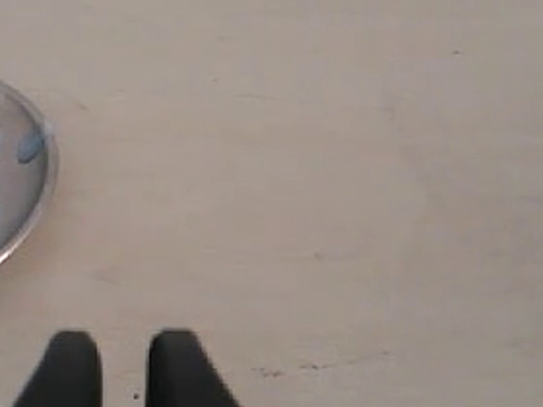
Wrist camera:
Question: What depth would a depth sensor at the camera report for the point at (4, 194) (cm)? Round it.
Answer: 42 centimetres

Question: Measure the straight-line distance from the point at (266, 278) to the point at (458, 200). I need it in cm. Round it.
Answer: 10 centimetres

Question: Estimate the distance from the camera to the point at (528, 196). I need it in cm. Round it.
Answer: 45 centimetres

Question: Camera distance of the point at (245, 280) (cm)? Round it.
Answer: 39 centimetres

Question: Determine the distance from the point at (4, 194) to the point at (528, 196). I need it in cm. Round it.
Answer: 23 centimetres

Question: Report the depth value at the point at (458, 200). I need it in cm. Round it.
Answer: 44 centimetres

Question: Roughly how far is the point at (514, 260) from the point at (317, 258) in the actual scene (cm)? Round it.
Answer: 8 centimetres

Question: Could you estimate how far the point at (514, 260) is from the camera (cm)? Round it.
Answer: 41 centimetres

